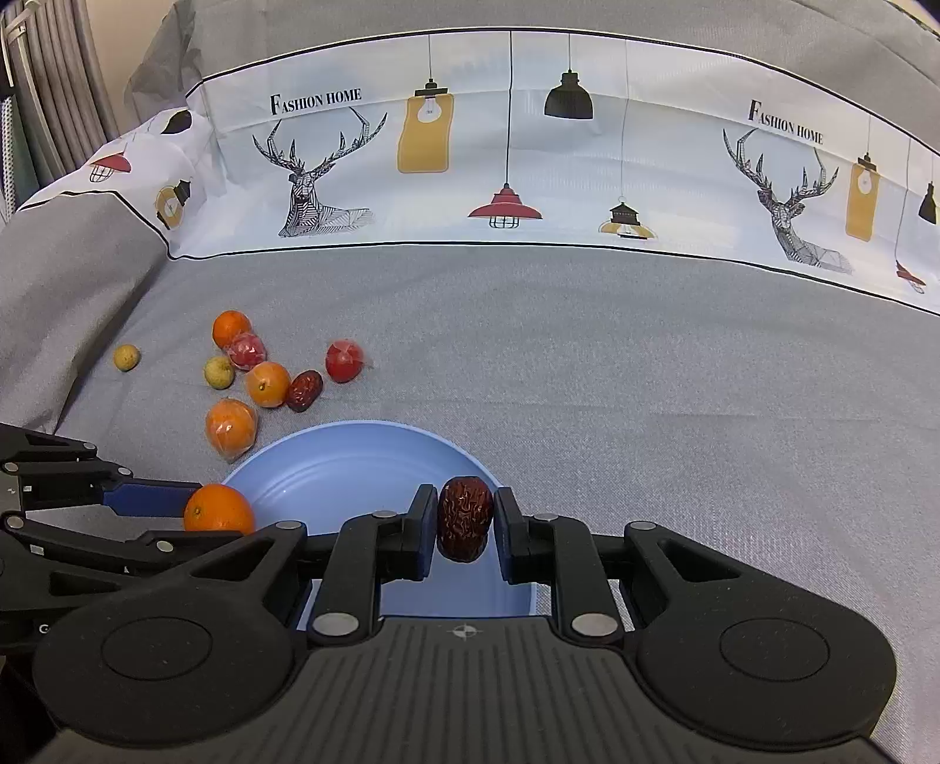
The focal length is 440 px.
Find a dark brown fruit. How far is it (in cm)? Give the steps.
Location: (305, 388)
Edge pixels: (289, 407), (319, 372)
Size in pixels = sqrt((319 - 289)^2 + (407 - 372)^2) = 46 px
Physical size ≈ 3.5 cm
Depth = focal length * physical size / size in pixels = 440 * 3.5 / 46 = 33.5 cm
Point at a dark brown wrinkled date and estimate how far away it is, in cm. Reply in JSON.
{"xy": [465, 505], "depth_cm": 12.8}
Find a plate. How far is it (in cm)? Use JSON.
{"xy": [331, 473], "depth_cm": 26.8}
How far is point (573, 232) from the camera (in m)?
0.44
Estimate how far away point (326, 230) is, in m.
0.48
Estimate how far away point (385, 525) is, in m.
0.10
